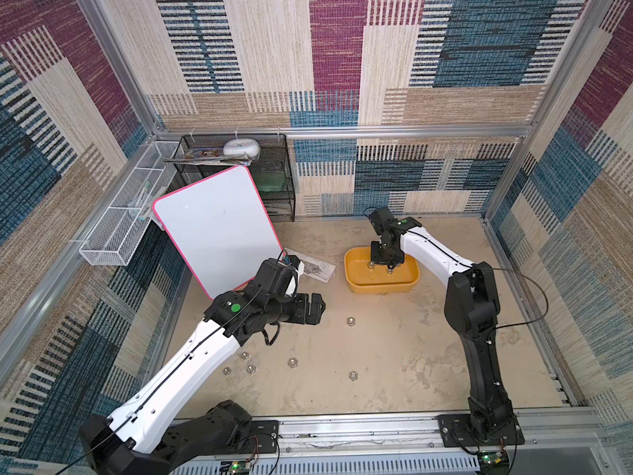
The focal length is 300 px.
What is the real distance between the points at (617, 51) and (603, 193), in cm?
32.3
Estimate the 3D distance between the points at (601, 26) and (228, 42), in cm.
91.9
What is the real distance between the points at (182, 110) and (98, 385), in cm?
77.4
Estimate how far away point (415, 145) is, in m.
1.03
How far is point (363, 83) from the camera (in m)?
0.86
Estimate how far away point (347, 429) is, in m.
0.78
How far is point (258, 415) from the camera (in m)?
0.80
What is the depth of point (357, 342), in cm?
93.0
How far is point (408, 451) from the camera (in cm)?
73.3
